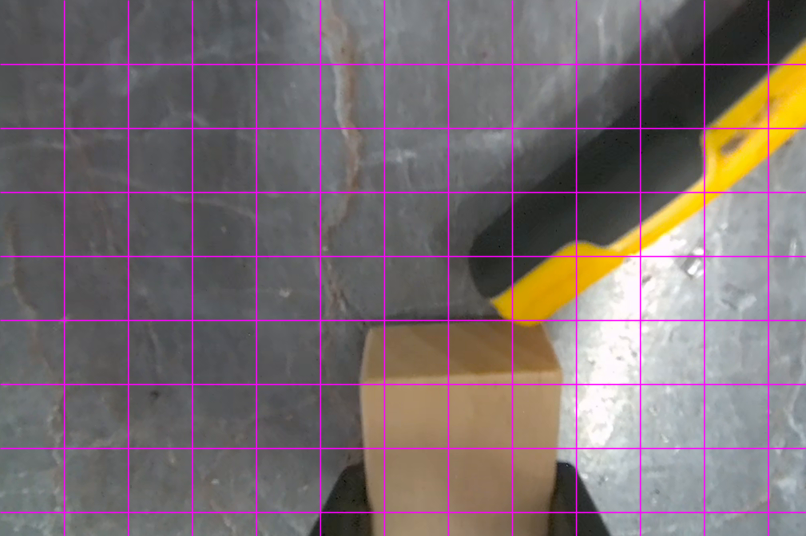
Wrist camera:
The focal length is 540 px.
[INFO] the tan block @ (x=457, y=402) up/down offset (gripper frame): 2.8 centimeters up.
